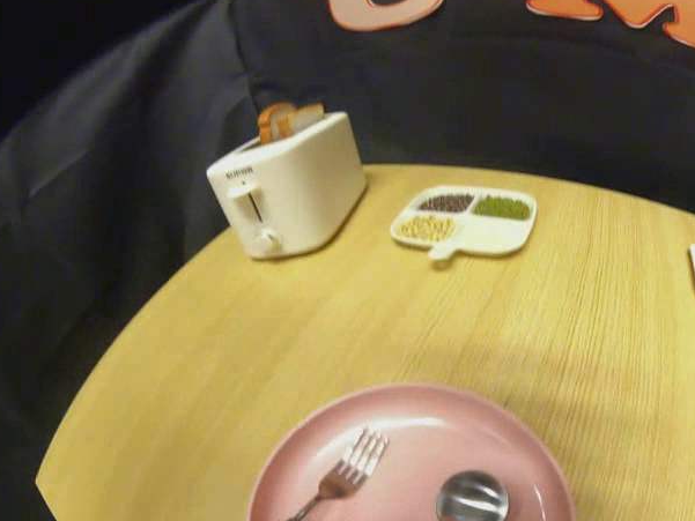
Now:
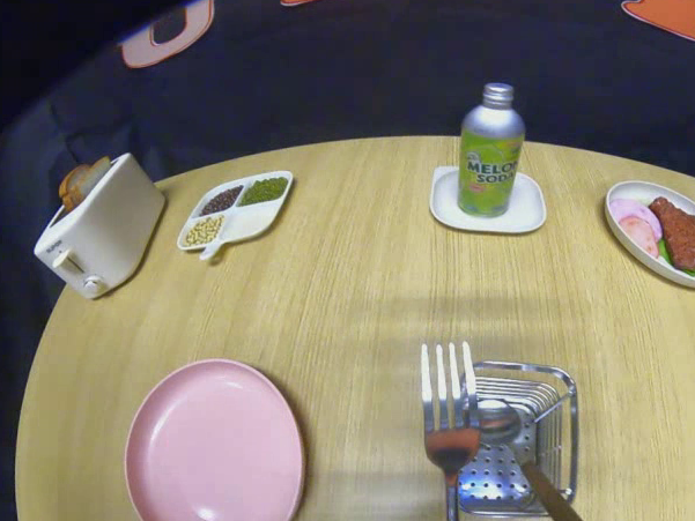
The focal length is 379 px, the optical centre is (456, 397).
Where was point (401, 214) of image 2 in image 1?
[665, 284]
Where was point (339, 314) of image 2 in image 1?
[612, 380]
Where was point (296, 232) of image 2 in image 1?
[547, 268]
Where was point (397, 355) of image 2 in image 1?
[676, 447]
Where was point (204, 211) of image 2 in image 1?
[424, 208]
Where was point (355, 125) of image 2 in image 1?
[588, 174]
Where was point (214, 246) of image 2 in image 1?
[445, 248]
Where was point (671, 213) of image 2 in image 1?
out of view
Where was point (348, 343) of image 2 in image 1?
[622, 419]
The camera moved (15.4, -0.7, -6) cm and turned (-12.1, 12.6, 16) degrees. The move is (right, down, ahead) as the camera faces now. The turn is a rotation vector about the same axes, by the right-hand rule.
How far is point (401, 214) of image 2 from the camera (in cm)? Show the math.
Match in image 1: (665, 284)
Lens distortion: too large to triangulate
Depth by eye ≈ 38.5 cm
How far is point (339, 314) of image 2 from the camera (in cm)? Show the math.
Match in image 1: (612, 380)
Lens distortion: too large to triangulate
Depth by eye ≈ 34.2 cm
